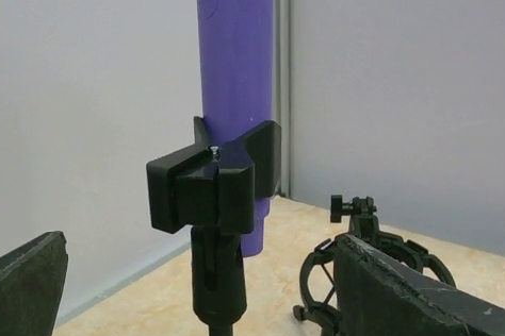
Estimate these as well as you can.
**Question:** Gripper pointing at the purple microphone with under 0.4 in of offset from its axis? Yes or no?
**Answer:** No

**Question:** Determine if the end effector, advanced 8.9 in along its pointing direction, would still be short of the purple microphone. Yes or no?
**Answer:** No

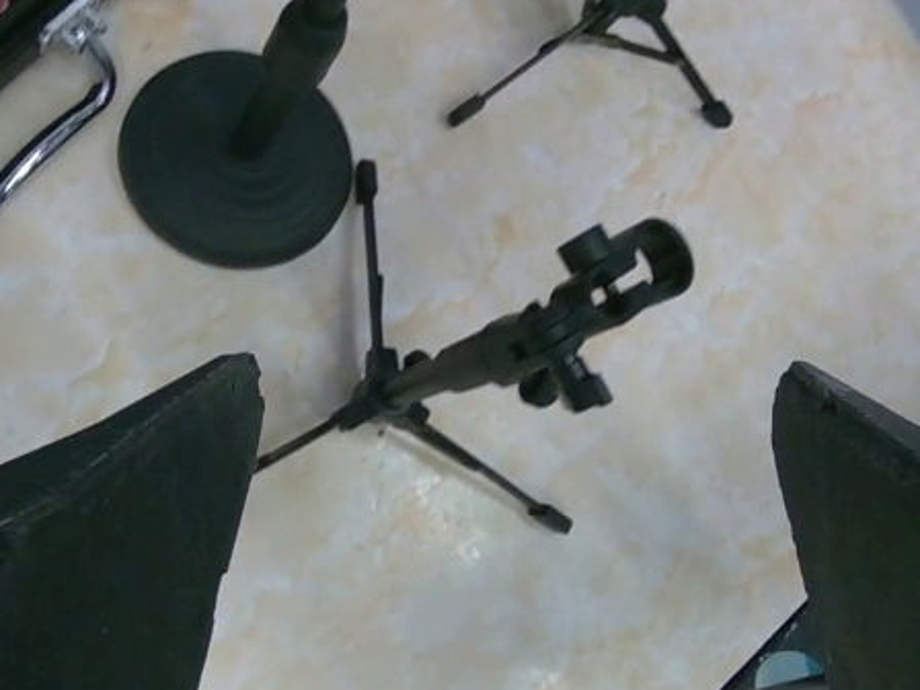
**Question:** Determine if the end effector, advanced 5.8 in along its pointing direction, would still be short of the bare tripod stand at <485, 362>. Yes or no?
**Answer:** No

